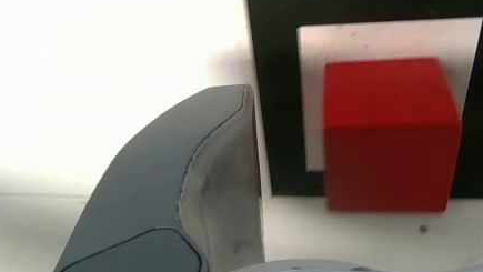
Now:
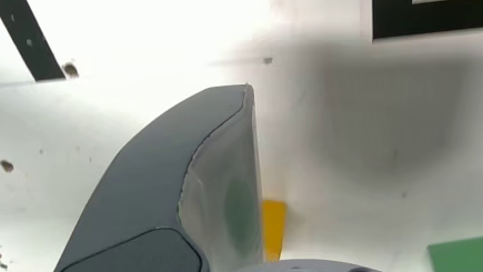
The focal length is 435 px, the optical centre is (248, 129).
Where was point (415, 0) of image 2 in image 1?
[309, 169]
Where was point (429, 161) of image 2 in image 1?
out of view
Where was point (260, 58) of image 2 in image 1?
hidden
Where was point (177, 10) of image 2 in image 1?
[78, 153]
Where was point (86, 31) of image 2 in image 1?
out of view
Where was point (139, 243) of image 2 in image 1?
on the gripper
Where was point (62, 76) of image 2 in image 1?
out of view
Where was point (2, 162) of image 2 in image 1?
out of view
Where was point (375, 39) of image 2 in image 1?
[273, 195]
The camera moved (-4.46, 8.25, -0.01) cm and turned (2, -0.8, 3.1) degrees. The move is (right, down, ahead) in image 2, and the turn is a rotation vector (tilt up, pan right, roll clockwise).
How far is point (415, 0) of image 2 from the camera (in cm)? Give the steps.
Match in image 1: (309, 169)
Lens distortion: small
With the camera's turn undone = (309, 169) rotated by (-2, 0.8, -3.1) degrees = (318, 181)
Disparity in y = 181 - 0 = 181 px
Pixels from centre = 181 - 129 = 52 px
Depth = (focal length × move down - pixels from centre × move ahead) / disparity = (435 × 8.25 - 52 × (-0.01)) / 181 = (3588.75 - (-0.52)) / 181 = 3589.27 / 181 = 19.8 cm
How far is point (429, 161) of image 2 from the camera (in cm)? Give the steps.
Match in image 1: out of view, so can't triangulate
Estimated depth ≈ 25.0 cm
